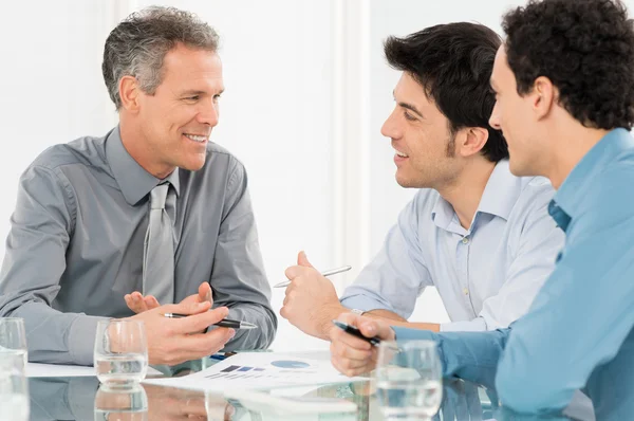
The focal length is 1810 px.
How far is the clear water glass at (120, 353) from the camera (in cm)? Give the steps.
Opposite edges: (118, 318), (118, 388)
Actual size ≈ 8.8 cm
Size in the image = 388 − 318 = 70 px
Distance from the camera = focal length × actual size ÷ size in the image = 1810 × 8.8 ÷ 70 = 227.5 cm
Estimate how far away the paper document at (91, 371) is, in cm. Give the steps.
Opposite edges: (25, 369), (157, 370)
Actual size ≈ 18.3 cm
Size in the image = √((157 − 25)² + (370 − 369)²) = 132 px
Distance from the camera = focal length × actual size ÷ size in the image = 1810 × 18.3 ÷ 132 = 250.9 cm
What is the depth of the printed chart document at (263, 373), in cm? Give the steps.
Opposite edges: (144, 380), (335, 369)
Actual size ≈ 25.5 cm
Size in the image = √((335 − 144)² + (380 − 369)²) = 191 px
Distance from the camera = focal length × actual size ÷ size in the image = 1810 × 25.5 ÷ 191 = 241.6 cm
